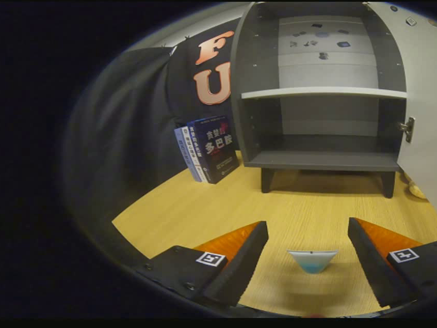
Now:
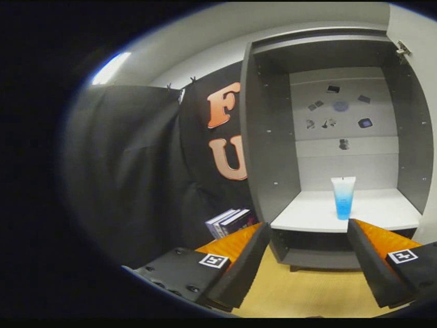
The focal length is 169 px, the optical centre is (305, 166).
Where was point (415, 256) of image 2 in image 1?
on the gripper
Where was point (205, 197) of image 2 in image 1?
hidden
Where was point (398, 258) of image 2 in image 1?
on the gripper
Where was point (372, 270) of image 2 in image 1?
on the gripper
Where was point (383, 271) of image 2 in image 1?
on the gripper
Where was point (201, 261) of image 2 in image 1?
on the gripper
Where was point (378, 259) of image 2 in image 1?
on the gripper
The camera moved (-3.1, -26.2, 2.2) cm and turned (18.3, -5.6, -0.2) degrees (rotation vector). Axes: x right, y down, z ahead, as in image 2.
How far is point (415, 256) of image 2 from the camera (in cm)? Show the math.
Match in image 1: it moves with the camera, so can't triangulate
Estimated depth ≈ 6.8 cm
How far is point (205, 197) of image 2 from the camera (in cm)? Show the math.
Match in image 1: hidden, so can't triangulate
Estimated depth ≈ 98.2 cm
